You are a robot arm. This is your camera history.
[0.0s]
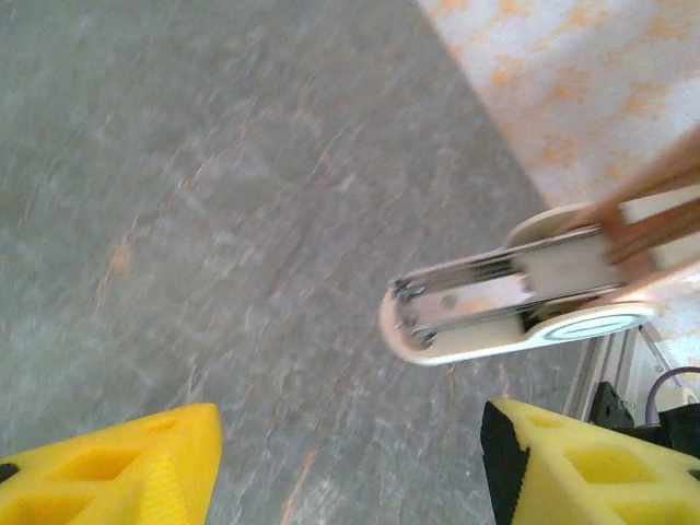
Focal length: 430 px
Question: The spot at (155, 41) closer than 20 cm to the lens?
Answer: nope

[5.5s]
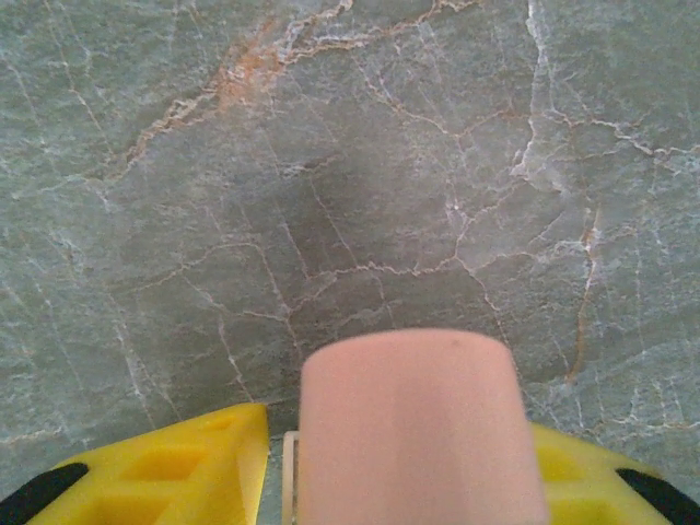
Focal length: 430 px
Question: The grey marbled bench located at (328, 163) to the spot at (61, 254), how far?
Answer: about 5.9 cm

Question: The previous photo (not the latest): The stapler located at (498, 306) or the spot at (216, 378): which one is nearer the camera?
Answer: the stapler located at (498, 306)

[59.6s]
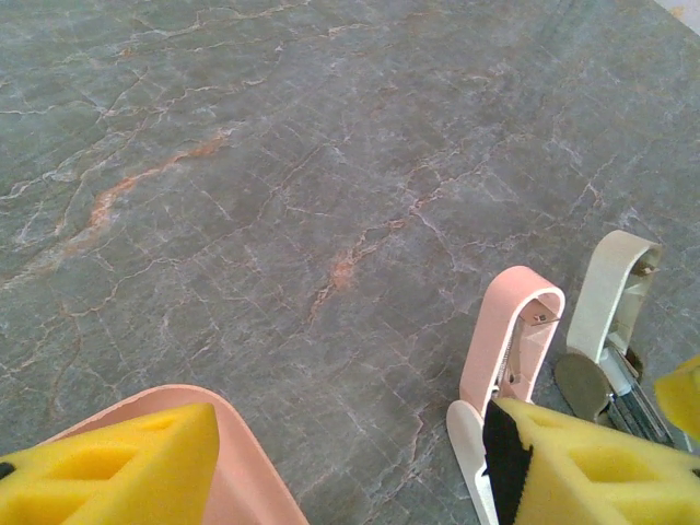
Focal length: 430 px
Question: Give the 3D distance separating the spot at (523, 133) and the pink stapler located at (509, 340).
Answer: about 21.6 cm

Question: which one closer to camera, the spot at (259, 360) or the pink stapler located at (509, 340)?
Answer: the pink stapler located at (509, 340)

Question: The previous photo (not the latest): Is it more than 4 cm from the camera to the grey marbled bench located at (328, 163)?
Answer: yep

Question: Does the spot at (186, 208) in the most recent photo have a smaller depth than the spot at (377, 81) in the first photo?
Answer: yep

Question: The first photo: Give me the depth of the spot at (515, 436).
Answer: about 7.5 cm

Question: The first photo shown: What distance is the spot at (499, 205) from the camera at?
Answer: about 55.2 cm

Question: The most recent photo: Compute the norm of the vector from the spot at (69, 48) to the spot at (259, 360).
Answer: about 21.5 cm

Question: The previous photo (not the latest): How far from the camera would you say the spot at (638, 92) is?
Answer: about 9.7 cm

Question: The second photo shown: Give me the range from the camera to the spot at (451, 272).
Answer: about 9.8 cm

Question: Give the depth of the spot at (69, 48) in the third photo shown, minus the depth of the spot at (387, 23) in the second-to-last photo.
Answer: 15.5 cm

